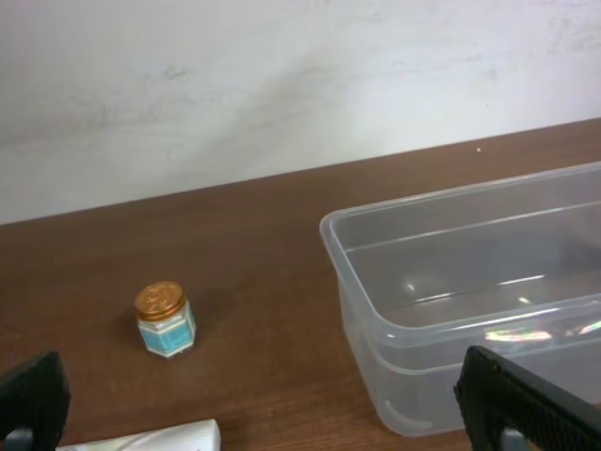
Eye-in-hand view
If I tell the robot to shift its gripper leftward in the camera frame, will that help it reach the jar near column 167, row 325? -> yes
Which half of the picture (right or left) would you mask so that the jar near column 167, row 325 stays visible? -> right
